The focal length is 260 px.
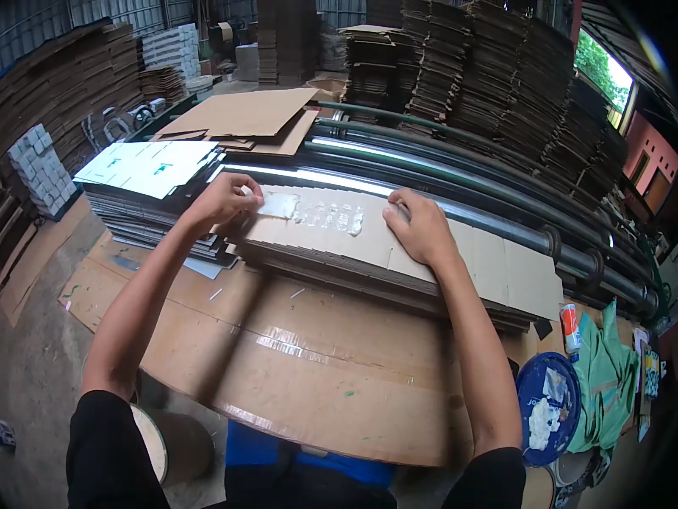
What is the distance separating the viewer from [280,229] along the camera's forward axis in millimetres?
419

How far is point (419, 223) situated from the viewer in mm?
369

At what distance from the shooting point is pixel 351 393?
1.432 feet

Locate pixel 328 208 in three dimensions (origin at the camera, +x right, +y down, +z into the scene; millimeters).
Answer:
(-16, -78, 441)

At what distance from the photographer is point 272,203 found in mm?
443

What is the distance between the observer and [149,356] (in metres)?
0.427

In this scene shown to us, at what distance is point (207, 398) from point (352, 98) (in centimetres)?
131.2

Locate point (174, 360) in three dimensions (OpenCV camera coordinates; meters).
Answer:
(-0.337, 0.224, 0.430)

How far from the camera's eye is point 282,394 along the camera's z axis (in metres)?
0.428

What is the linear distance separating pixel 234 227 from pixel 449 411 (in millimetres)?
553

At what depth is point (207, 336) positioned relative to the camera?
47.2 cm

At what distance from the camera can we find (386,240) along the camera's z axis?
39.9cm

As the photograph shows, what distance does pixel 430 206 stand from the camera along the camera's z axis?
0.374m

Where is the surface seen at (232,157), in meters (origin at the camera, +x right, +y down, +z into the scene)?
(-0.298, -0.281, 0.667)

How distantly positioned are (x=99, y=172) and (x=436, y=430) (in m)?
0.968

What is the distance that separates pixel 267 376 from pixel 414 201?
1.322 feet
